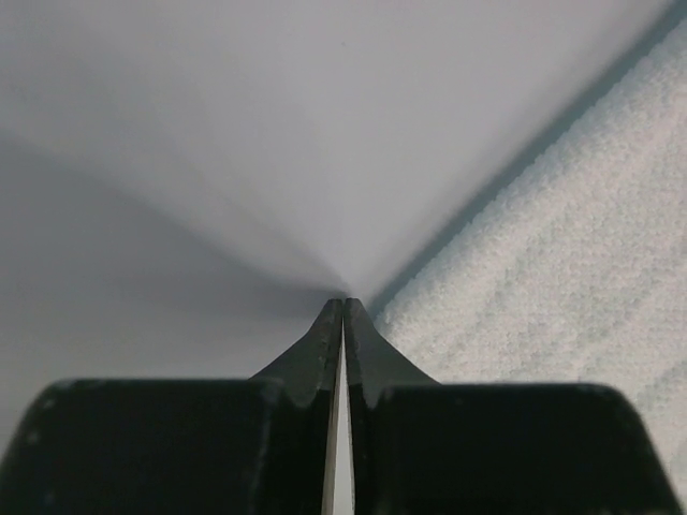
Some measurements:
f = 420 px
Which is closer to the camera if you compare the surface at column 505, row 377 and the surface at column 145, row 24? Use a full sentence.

Between the surface at column 505, row 377 and the surface at column 145, row 24, the one that comes first in depth is the surface at column 145, row 24.

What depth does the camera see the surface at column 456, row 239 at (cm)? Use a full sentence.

The camera sees the surface at column 456, row 239 at a depth of 14.7 cm.

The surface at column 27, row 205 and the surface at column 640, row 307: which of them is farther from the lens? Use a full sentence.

Comparing how far the surface at column 27, row 205 and the surface at column 640, row 307 are from the camera, the farther is the surface at column 640, row 307.

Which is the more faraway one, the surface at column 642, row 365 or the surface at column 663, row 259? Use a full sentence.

Comparing the surface at column 663, row 259 and the surface at column 642, row 365, the more distant object is the surface at column 642, row 365.

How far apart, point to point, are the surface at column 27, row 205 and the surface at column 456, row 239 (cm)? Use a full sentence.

The surface at column 27, row 205 and the surface at column 456, row 239 are 13.1 cm apart.

